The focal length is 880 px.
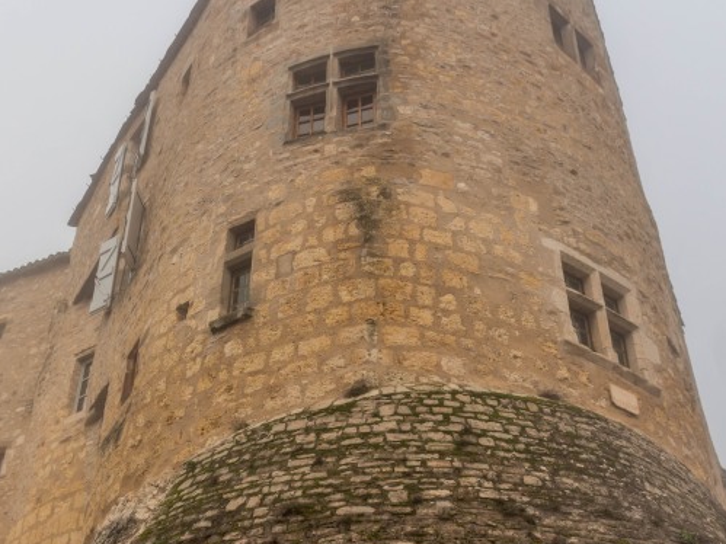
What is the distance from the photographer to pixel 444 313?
821 cm

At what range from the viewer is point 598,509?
7.05 m

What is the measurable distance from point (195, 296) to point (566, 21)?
7.01 m

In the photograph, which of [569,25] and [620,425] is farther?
[569,25]

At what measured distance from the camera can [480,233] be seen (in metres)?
9.01

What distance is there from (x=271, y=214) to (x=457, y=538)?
4342mm

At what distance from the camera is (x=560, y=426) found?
7.80 m

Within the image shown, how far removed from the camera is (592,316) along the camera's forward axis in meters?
9.40

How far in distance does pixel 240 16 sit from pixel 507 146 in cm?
471

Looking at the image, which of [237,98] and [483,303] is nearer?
[483,303]

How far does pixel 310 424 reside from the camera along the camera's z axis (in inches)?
297

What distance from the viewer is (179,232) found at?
10.6 metres

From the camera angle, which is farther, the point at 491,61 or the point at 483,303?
the point at 491,61

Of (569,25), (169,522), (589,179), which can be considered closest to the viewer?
(169,522)

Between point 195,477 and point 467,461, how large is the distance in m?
2.45

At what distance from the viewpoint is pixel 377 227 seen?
8729 millimetres

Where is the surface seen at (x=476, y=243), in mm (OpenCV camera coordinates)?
(1126, -282, 8882)

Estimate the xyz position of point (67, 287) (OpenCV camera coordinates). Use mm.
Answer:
(-5847, 299, 17184)

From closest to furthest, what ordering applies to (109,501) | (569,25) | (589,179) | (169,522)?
1. (169,522)
2. (109,501)
3. (589,179)
4. (569,25)

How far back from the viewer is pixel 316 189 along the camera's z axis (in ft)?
30.7

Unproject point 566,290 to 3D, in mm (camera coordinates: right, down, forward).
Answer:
(2083, 188, 9182)

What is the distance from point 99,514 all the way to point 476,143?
18.7ft

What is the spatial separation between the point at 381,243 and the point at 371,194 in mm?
696
